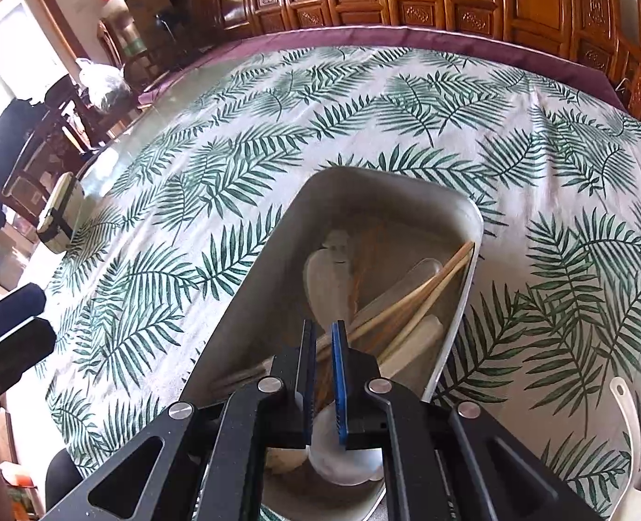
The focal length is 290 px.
Could you estimate how far pixel column 101, row 151 is from the camera?
551mm

Range to pixel column 213, row 86?
506mm

please estimate depth for pixel column 197, row 282
244mm

